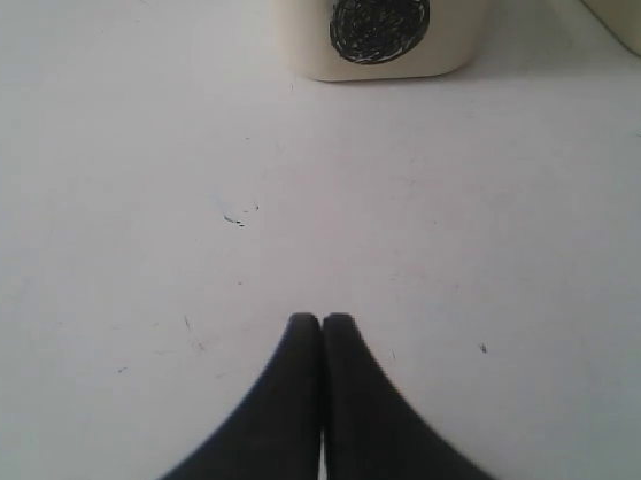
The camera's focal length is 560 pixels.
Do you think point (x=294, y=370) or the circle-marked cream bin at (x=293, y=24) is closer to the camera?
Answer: point (x=294, y=370)
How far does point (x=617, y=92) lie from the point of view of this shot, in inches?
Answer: 15.8 in
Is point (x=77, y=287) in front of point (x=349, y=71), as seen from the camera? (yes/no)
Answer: yes
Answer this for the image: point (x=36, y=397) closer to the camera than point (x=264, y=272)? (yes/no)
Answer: yes
